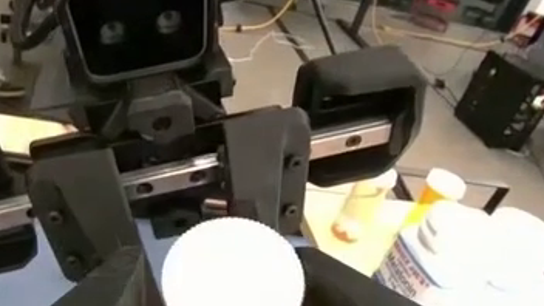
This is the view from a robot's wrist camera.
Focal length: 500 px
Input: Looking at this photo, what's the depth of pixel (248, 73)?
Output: 131.1 in
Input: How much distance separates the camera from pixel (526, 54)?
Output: 136.5 in
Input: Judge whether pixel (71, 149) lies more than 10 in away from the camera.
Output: No
